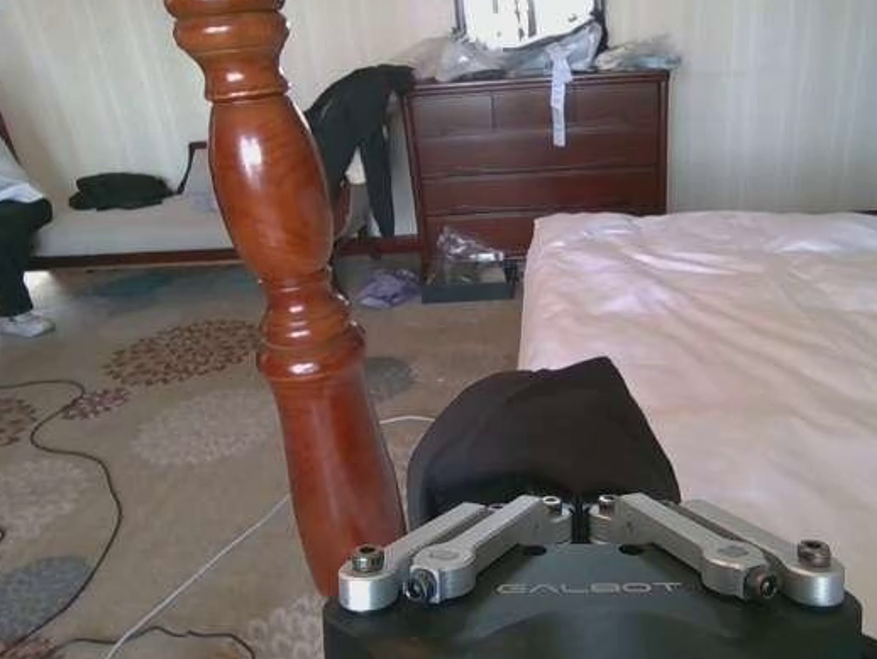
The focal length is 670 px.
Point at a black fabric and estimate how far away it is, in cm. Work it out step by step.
Position in the image: (12, 219)
Edge pixels: (20, 202), (20, 314)
Span in pixels = 314 - 202 = 112 px
Physical span: about 48.2 cm
Depth = focal length * physical span / span in pixels = 670 * 48.2 / 112 = 288.3 cm
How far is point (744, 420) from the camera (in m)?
0.773
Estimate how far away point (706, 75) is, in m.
3.309
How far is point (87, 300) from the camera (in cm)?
318.3
